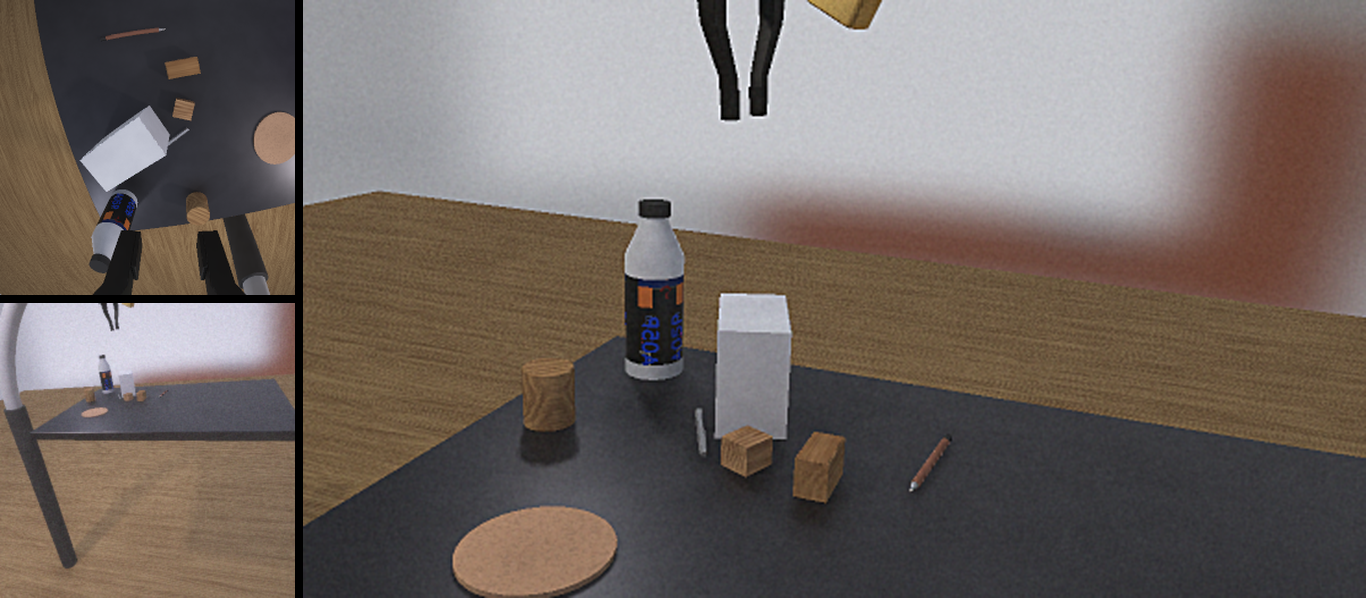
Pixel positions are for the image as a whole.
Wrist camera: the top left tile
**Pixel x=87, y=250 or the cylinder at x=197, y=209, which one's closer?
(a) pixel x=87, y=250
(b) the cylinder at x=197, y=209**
(b) the cylinder at x=197, y=209

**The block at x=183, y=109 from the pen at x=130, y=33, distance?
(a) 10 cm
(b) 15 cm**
(b) 15 cm

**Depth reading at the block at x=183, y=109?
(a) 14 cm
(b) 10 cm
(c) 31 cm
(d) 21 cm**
(c) 31 cm

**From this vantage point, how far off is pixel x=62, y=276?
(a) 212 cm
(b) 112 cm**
(a) 212 cm

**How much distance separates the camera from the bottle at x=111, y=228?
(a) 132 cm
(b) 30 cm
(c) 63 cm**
(b) 30 cm

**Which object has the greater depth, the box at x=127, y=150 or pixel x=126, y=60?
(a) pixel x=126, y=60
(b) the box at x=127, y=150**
(a) pixel x=126, y=60

